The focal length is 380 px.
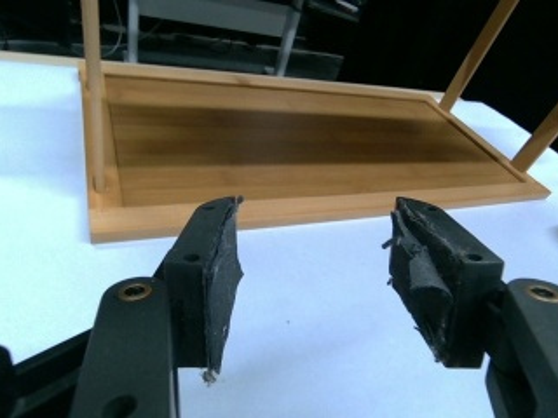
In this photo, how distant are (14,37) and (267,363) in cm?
200.0

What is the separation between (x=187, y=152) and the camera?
305 mm

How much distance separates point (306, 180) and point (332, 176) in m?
0.029

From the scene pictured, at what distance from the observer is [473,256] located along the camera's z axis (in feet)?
0.249

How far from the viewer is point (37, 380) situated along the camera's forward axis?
0.063 meters

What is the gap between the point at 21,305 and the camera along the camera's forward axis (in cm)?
18.7

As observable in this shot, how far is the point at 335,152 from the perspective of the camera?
0.368 meters

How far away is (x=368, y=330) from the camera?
22.9 centimetres

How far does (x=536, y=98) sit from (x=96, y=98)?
1369 mm

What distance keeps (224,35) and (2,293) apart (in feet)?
7.503

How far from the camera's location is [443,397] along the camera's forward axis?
0.208 meters

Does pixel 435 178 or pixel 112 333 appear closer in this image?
pixel 112 333

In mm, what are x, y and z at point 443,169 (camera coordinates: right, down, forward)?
(177, -42, 402)

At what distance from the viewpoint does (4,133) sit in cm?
27.5

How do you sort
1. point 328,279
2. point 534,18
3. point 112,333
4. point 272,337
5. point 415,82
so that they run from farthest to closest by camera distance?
point 415,82, point 534,18, point 328,279, point 272,337, point 112,333

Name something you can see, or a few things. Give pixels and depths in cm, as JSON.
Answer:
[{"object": "bottom shelf", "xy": [290, 147], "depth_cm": 35.3}]

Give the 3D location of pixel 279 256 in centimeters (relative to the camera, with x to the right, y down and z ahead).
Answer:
(0.1, 3.2, 25.6)

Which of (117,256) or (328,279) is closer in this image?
(117,256)
